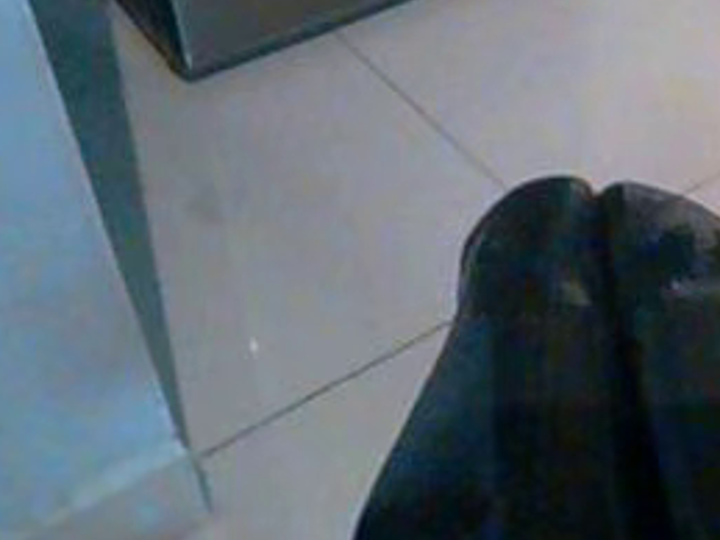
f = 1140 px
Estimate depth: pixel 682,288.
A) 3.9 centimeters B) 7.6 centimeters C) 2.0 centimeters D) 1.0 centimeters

B

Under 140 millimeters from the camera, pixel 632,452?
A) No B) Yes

B

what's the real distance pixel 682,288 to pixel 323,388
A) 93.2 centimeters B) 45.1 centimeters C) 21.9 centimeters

A

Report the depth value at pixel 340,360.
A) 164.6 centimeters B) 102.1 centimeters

B

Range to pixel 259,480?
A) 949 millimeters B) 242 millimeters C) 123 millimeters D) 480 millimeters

A

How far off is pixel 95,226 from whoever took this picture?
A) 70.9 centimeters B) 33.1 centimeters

A

